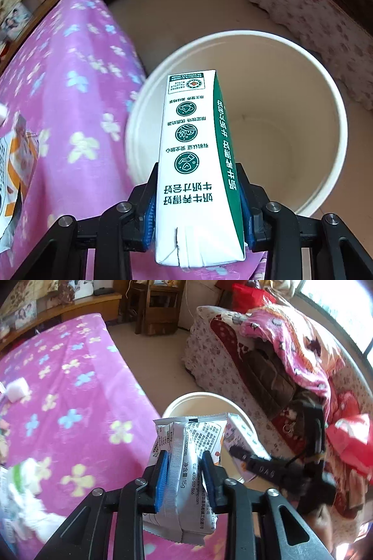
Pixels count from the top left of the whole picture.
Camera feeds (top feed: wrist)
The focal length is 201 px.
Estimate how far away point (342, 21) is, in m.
0.314
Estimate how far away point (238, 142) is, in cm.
41.4
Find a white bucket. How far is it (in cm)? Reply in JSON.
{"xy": [307, 115], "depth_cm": 27.2}
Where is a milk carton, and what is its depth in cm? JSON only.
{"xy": [195, 164], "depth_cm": 9.1}
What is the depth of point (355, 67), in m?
0.374
